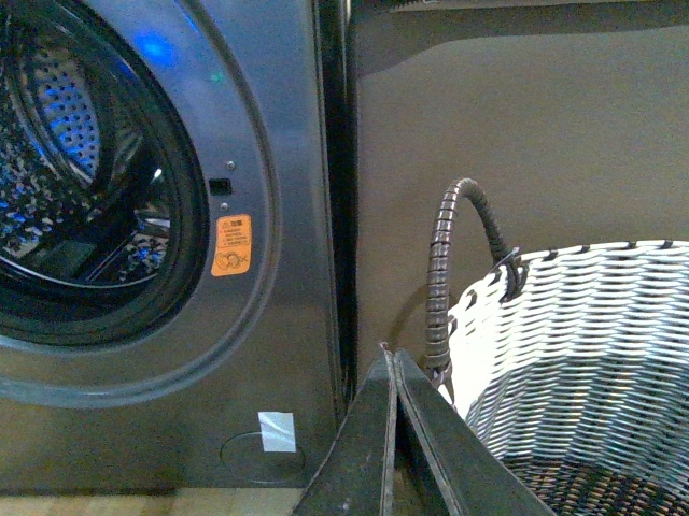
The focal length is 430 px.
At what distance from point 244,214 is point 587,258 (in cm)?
28.7

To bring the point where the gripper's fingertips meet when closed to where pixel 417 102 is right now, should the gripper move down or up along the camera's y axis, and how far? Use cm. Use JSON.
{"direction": "up", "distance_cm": 15.0}

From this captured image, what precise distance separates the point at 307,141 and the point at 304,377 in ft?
0.85

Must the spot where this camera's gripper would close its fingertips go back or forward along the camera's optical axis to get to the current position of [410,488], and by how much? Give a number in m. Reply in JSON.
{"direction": "back", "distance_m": 0.021}

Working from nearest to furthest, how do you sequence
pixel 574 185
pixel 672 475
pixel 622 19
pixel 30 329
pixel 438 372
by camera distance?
pixel 672 475
pixel 438 372
pixel 622 19
pixel 574 185
pixel 30 329

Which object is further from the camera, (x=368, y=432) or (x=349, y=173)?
(x=349, y=173)

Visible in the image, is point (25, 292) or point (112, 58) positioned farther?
point (25, 292)

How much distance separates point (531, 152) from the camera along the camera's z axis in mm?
353

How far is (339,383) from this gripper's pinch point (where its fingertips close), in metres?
0.39

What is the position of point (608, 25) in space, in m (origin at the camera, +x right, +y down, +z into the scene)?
(0.190, -0.172, 0.306)

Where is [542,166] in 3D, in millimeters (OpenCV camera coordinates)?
(166, -82, 359)

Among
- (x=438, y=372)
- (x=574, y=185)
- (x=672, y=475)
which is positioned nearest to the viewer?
(x=672, y=475)

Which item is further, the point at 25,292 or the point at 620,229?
the point at 25,292

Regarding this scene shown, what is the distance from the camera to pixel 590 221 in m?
0.39

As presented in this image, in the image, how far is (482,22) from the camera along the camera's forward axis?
1.009 ft

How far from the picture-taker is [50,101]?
0.40 m

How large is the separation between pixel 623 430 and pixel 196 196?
0.36 meters

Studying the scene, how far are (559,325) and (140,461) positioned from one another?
15.11 inches

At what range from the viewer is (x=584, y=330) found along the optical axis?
1.268ft

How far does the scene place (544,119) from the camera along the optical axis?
339mm

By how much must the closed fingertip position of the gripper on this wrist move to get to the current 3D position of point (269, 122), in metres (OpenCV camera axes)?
(-0.066, -0.132, 0.229)

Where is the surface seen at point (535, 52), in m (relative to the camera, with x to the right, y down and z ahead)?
(0.141, -0.157, 0.315)

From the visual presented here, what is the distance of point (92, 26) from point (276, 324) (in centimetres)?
28.7

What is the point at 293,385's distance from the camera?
1.560 ft

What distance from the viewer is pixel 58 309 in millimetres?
471

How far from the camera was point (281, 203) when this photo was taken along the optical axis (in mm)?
365

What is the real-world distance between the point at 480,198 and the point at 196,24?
0.23m
